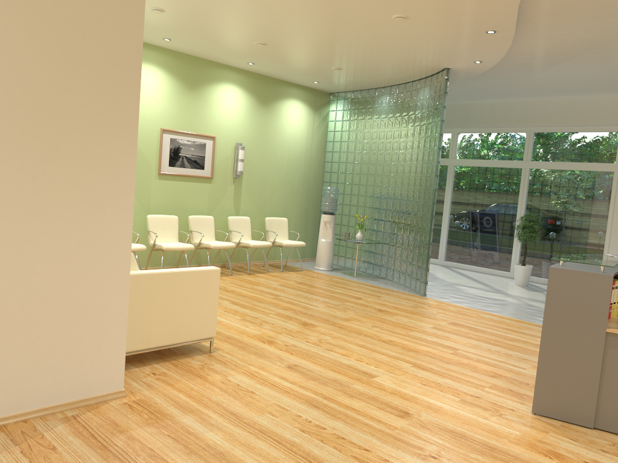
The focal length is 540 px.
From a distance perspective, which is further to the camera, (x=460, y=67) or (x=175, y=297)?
(x=460, y=67)

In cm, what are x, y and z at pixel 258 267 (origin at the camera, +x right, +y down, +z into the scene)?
(-90, 63, 941)

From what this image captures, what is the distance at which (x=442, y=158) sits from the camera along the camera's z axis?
11.8m

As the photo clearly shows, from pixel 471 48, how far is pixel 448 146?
523cm

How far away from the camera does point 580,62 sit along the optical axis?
290 inches

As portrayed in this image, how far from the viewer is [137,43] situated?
3.35m

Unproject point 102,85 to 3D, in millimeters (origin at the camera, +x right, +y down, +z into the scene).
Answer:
(-1243, -883, 3228)

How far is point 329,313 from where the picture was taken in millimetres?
6400

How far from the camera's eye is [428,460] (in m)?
3.06

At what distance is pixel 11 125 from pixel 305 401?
2524mm

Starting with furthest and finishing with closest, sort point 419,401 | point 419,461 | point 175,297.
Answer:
1. point 175,297
2. point 419,401
3. point 419,461

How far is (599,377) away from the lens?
11.9ft

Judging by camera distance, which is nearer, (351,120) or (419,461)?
(419,461)

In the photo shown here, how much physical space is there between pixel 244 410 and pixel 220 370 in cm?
76

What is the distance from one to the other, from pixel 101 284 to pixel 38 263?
41 cm

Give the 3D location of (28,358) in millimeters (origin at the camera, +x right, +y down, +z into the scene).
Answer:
(-1629, 738, 3110)

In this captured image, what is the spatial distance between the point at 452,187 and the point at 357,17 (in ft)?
21.5

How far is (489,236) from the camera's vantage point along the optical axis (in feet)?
36.3

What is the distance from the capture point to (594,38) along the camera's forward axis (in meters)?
6.27

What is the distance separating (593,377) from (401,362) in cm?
160

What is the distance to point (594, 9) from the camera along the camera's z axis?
5384mm

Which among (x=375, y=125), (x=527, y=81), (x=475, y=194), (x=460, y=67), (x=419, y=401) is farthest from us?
(x=475, y=194)
